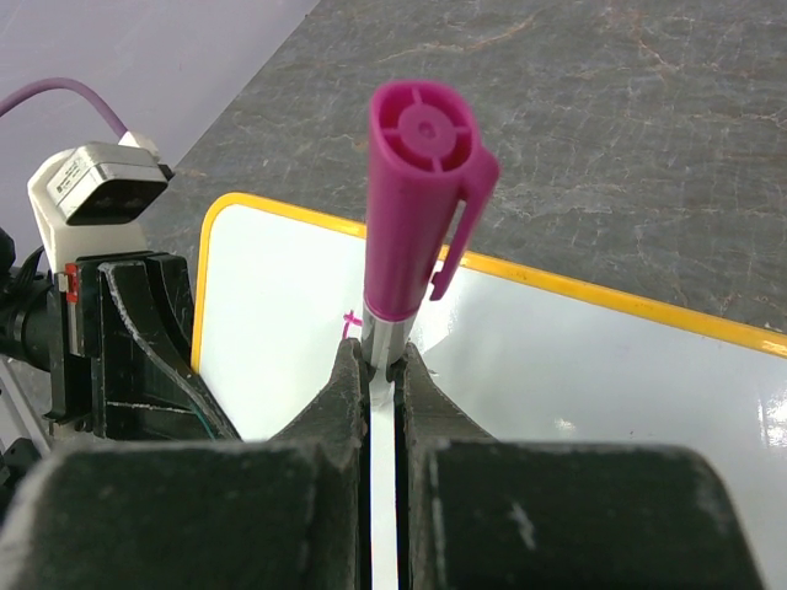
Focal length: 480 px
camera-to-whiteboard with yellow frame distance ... 6.7 in
